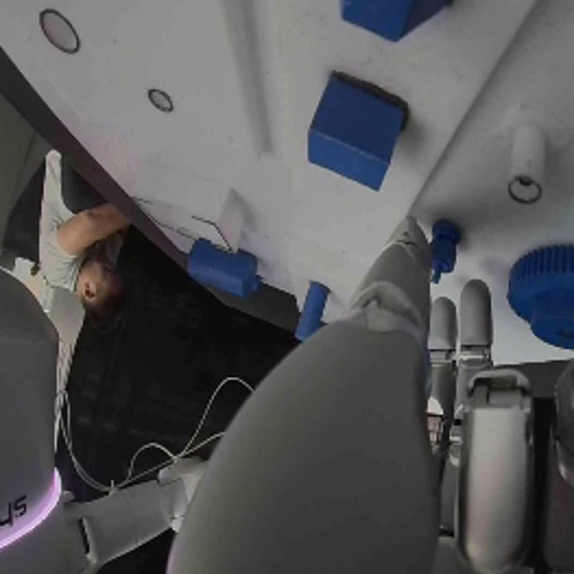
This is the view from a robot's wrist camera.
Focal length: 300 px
Input: Could you estimate how much farther point (321, 269) is from the camera than point (531, 129)? In centimetres, please.
Output: 13.7
Input: So how far away from us is point (561, 149) in this picture? In centimetres, please.
Output: 5.6
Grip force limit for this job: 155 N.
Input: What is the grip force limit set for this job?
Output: The grip force limit is 155 N.
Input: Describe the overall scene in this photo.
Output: A grey robotic hand reaches towards a white board fitted with several blue parts. The view is tilted, with a person appearing upside down in the background on the left. Thin pale cables run across a dark area below the board.
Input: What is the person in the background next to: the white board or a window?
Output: The white board
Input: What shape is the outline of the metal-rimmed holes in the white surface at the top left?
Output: Round
